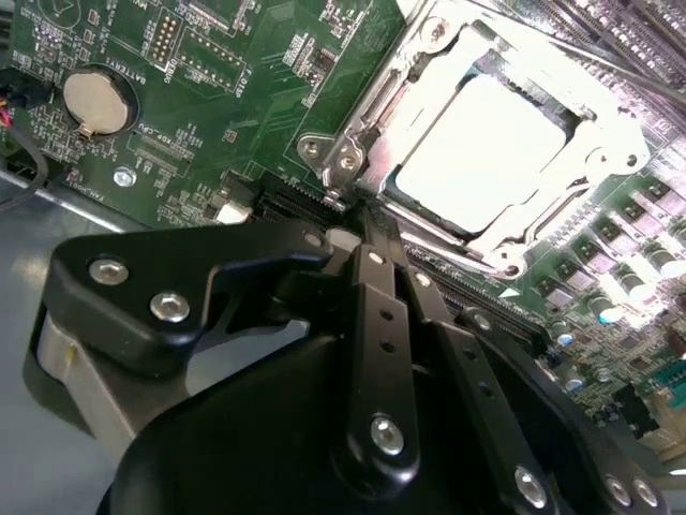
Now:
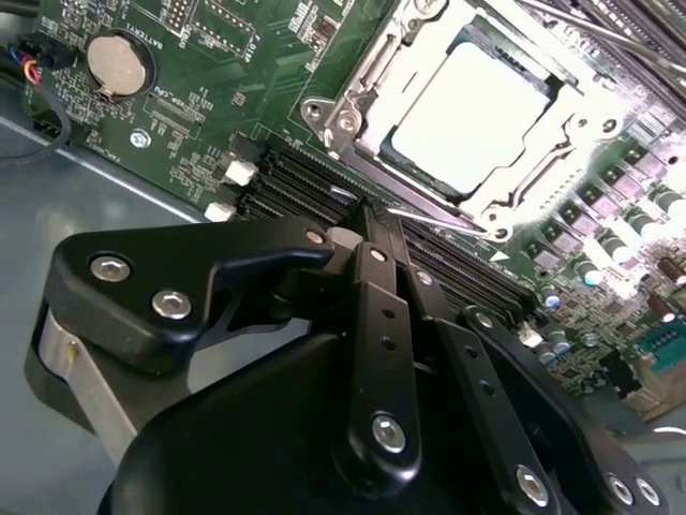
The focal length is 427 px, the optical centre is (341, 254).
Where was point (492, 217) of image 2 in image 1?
[502, 255]
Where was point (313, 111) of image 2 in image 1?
[311, 147]
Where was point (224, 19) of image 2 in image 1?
[212, 53]
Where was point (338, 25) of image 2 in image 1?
[336, 58]
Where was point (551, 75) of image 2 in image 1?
[567, 111]
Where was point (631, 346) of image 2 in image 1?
[646, 380]
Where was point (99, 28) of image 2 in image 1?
[76, 63]
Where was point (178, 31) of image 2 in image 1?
[162, 66]
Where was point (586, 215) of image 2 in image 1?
[602, 252]
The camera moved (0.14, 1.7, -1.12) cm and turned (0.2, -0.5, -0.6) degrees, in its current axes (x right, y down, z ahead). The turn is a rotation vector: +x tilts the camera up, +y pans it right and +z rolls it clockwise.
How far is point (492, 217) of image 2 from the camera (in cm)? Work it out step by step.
In image 1: (502, 255)
Lens distortion: small
Corrected for the turn = (502, 255) rotated by (-0.2, 0.5, 0.6) degrees = (506, 258)
Parallax in y = 258 - 217 = 41 px
Pixels from centre = 258 - 254 = 4 px
Depth = (focal length · move down - pixels from centre · move ahead) / parallax = (427 · 1.7 - 4 · (-1.12)) / 41 = (725.9 - (-4.48)) / 41 = 730.38 / 41 = 17.8 cm
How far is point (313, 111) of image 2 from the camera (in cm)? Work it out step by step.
In image 1: (311, 147)
Lens distortion: small
Corrected for the turn = (311, 147) rotated by (-0.2, 0.5, 0.6) degrees = (316, 148)
Parallax in y = 148 - 111 = 37 px
Pixels from centre = 148 - 254 = -106 px
Depth = (focal length · move down - pixels from centre · move ahead) / parallax = (427 · 1.7 - (-106) · (-1.12)) / 37 = (725.9 - 118.72) / 37 = 607.18 / 37 = 16.4 cm
